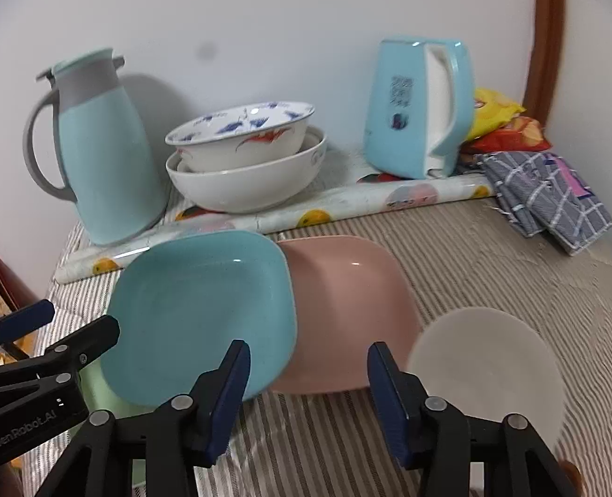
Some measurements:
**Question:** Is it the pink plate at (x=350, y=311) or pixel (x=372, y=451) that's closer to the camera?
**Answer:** pixel (x=372, y=451)

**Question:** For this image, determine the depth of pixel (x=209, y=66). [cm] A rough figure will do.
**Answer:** 33

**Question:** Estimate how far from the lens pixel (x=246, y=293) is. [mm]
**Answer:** 216

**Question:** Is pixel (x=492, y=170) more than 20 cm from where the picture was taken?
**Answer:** yes

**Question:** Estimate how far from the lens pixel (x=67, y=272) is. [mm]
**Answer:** 264

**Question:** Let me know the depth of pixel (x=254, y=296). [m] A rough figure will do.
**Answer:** 0.21

